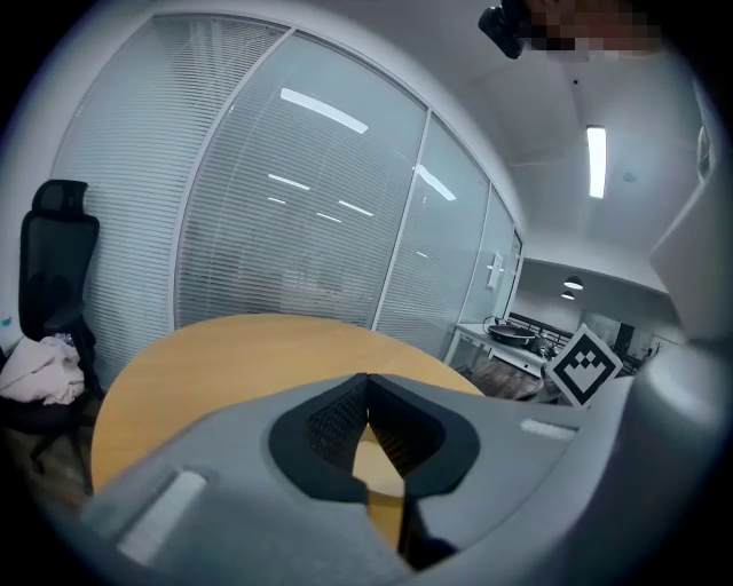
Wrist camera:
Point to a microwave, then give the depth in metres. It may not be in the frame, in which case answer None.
None
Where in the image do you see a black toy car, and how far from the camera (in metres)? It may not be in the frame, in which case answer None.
None
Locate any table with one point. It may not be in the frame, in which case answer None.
(217, 355)
